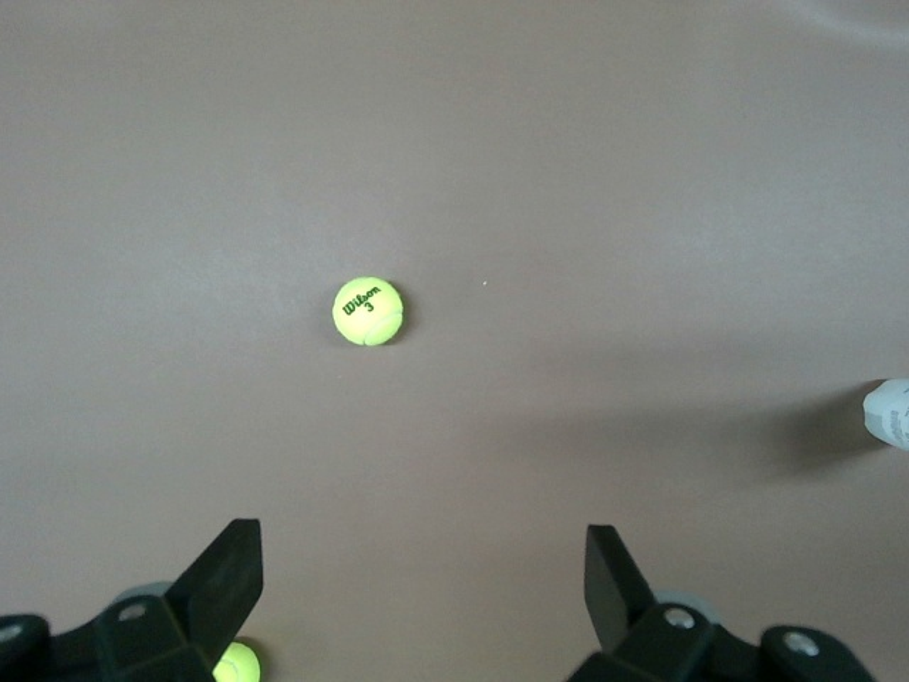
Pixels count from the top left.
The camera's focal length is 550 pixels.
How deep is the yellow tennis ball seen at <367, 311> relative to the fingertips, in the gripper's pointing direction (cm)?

36.8 cm

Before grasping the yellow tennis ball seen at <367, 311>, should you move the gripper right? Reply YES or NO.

NO

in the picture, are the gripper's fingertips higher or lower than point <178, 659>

higher

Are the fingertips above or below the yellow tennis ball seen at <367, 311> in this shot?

below

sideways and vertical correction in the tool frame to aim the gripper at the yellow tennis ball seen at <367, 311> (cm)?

7.8 cm to the left, 6.4 cm up

